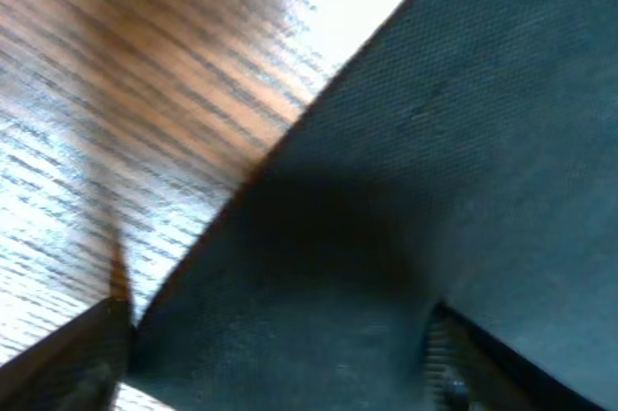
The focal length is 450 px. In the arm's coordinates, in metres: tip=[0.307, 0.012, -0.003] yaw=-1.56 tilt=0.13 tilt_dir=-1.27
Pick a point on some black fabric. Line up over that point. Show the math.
Black fabric: at (489, 179)
Where the gripper would land: (274, 315)
Gap right in the image ≈ 0.043 m
Gap up in the image ≈ 0.031 m
Image right, in the arm's axes = (cos(yaw), sin(yaw)) = (cos(-1.56), sin(-1.56)) = (0.011, -1.000)
Image up, in the arm's axes = (-sin(yaw), cos(yaw)) = (1.000, 0.011)
Move = gap right · image right + gap up · image up = 0.043 · (0.011, -1.000) + 0.031 · (1.000, 0.011) = (0.031, -0.043) m
Target = tip + move = (0.307, 0.012) + (0.031, -0.043) = (0.338, -0.031) m
Distance to move = √(0.031² + (-0.043)²) = 0.053 m
Lined up already (within 0.02 m)? 0.053 ≥ 0.02, so no
